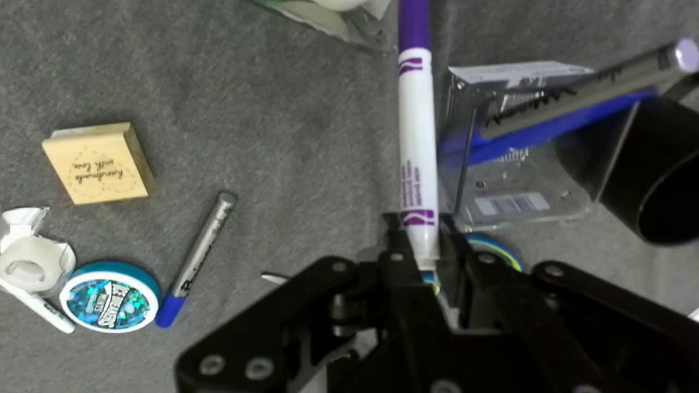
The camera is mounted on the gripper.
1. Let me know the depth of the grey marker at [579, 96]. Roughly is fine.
Approx. 20 cm.
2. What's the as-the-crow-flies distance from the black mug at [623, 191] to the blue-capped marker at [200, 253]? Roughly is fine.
Approx. 32 cm.
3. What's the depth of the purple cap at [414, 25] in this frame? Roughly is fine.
Approx. 17 cm.
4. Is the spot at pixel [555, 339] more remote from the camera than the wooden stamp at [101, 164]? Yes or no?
No.
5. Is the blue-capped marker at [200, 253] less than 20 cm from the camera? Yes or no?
No.
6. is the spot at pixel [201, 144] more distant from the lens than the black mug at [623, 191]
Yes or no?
Yes.
